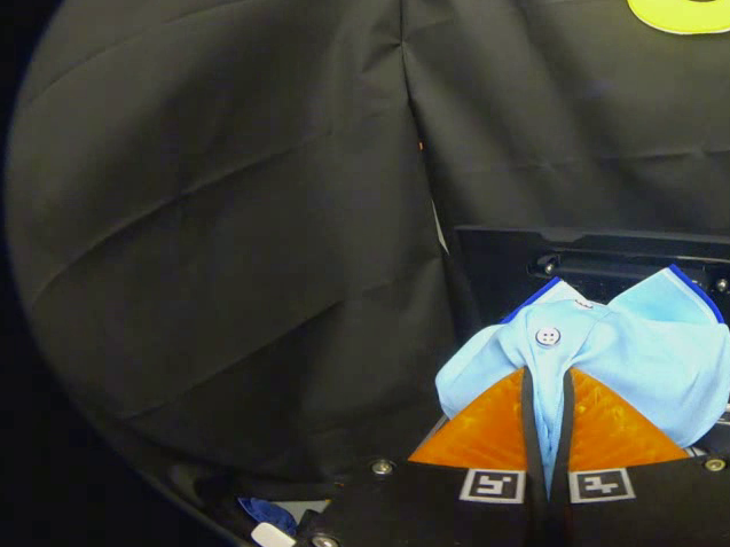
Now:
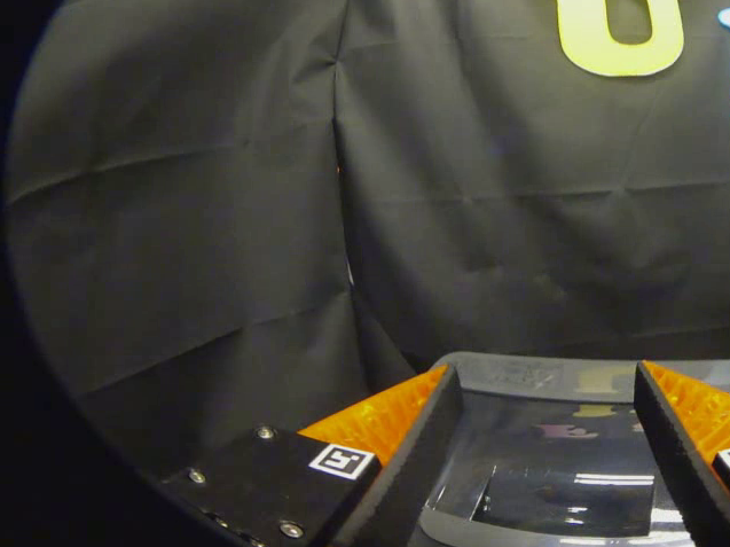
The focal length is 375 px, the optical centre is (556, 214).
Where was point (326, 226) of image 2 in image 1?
[414, 199]
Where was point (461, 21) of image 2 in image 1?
out of view
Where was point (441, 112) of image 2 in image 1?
[515, 82]
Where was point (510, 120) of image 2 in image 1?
[585, 86]
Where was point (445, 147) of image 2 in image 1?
[522, 115]
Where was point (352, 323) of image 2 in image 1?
[445, 283]
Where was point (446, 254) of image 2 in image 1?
[531, 216]
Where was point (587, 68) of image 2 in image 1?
[659, 27]
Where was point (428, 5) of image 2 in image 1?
out of view
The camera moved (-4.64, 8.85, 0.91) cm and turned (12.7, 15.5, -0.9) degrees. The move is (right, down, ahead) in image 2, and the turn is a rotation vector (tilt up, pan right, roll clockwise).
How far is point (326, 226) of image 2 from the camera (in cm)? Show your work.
In image 1: (414, 199)
Lens distortion: too large to triangulate
Estimated depth ≈ 64.3 cm
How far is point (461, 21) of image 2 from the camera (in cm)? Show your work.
In image 1: out of view, so can't triangulate
Estimated depth ≈ 71.1 cm
